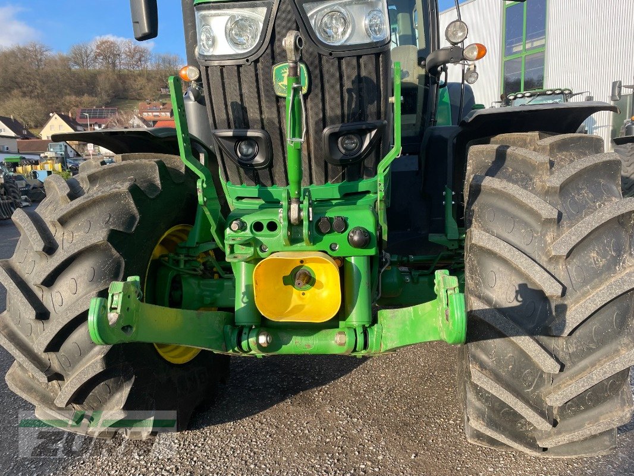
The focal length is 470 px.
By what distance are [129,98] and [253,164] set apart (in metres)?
78.9

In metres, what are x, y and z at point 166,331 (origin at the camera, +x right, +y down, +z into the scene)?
(-0.60, 0.37, 1.89)

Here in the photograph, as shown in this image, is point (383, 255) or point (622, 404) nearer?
point (622, 404)

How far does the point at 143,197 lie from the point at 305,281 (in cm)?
86

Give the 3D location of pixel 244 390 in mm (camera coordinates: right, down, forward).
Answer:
(-456, 963, 2994)

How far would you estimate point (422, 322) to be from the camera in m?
1.86

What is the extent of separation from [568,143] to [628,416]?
1.17m

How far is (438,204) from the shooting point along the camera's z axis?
10.3 feet

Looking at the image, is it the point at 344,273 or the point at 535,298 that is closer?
the point at 535,298

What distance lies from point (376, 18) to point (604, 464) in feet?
7.51

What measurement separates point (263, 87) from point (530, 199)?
1.27 m

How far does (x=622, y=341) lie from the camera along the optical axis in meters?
1.81

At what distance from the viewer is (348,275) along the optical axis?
2.10 metres

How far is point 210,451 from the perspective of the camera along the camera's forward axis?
238cm

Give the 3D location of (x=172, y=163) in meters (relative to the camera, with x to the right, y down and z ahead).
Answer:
(-0.80, -0.41, 2.63)

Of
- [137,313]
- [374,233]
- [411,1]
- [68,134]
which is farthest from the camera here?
[411,1]

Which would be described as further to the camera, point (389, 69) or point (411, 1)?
point (411, 1)

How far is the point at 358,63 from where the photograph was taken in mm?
2176

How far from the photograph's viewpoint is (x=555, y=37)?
15164 millimetres

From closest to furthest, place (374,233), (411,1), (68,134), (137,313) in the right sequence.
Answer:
(137,313), (374,233), (68,134), (411,1)

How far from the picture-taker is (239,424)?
8.59ft

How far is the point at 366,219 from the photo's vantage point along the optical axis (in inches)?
81.5

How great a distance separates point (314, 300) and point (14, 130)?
243 feet
